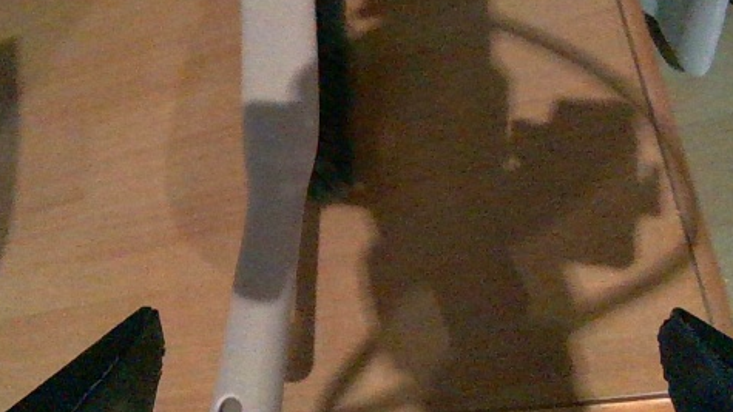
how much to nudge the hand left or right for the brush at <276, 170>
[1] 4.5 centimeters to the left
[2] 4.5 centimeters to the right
[1]
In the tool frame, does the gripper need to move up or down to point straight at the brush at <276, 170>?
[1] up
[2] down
[2]
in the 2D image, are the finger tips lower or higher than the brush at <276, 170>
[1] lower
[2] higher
[1]
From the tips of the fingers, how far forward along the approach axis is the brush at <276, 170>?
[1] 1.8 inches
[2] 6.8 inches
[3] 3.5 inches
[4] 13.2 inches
[2]
